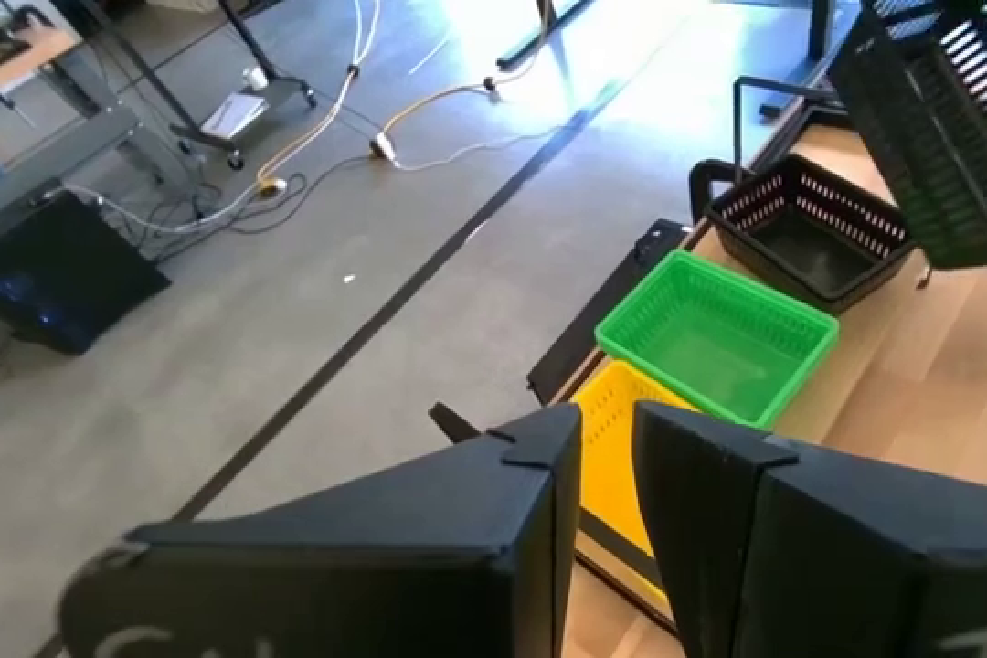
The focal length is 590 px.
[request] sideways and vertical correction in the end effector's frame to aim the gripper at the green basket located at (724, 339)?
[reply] 5.7 inches to the right, 5.1 inches down
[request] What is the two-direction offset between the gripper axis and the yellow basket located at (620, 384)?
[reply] 1.9 inches to the right, 6.0 inches down
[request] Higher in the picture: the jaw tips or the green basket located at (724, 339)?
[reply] the green basket located at (724, 339)
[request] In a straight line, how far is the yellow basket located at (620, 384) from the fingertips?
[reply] 15.3 inches
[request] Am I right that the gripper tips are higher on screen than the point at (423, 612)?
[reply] yes
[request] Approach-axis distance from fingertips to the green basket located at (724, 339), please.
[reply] 15.8 inches
